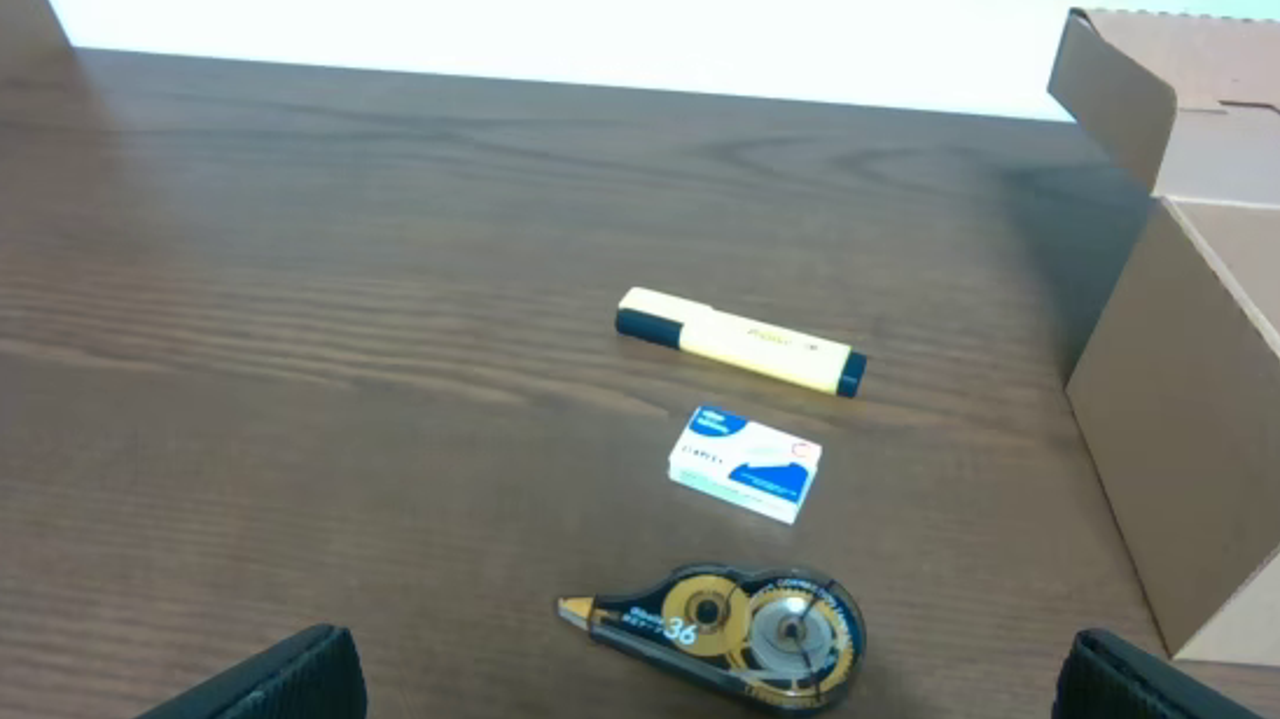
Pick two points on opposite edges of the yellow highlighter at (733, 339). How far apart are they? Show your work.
Real size ~ 11.4 cm
Endpoints: (620, 307), (861, 376)
Size in pixels = sqrt((861 - 620)**2 + (376 - 307)**2) = 251 px
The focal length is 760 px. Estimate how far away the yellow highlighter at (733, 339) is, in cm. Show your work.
Depth = focal length * real size / size in pixels = 760 * 11.4 / 251 = 34.5 cm
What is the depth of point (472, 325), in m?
0.364
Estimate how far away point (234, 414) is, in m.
0.314
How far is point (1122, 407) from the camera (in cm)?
29.9
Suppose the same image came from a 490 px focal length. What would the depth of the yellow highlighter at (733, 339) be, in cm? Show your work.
Depth = focal length * real size / size in pixels = 490 * 11.4 / 251 = 22.3 cm
